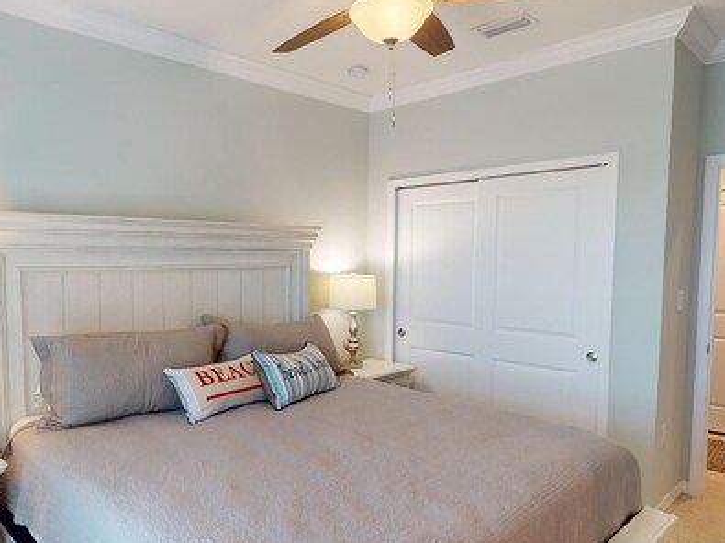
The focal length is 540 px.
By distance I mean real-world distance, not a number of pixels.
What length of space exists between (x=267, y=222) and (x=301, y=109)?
0.82 meters

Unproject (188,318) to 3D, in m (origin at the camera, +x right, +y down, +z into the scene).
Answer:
(-0.94, 0.25, 2.83)

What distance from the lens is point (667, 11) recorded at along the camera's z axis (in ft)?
9.31

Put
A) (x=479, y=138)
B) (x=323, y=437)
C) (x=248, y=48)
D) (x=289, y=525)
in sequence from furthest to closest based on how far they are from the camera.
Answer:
(x=479, y=138)
(x=248, y=48)
(x=323, y=437)
(x=289, y=525)

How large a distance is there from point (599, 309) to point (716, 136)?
117cm

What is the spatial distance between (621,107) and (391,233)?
158cm

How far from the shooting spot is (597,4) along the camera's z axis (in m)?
2.72

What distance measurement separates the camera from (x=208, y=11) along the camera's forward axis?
256 cm

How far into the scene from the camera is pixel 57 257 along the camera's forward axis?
2.30 meters

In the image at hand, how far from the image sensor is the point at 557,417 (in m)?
3.33

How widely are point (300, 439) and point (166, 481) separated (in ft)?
1.85

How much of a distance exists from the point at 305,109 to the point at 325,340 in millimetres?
1592

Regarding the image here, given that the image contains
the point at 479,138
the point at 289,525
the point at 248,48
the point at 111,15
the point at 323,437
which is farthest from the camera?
the point at 479,138

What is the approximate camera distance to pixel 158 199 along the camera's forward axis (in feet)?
9.22

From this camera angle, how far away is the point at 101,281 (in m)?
2.47

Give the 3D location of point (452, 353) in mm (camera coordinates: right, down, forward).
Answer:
(595, 561, 3792)

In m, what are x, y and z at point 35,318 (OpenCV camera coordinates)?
(-1.45, 0.21, 2.25)

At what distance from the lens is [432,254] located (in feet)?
12.7

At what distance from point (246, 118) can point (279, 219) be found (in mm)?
650

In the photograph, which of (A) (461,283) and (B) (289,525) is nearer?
(B) (289,525)

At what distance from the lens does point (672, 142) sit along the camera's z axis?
2.98 m

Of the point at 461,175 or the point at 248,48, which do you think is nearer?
the point at 248,48

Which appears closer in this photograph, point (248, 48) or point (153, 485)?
point (153, 485)
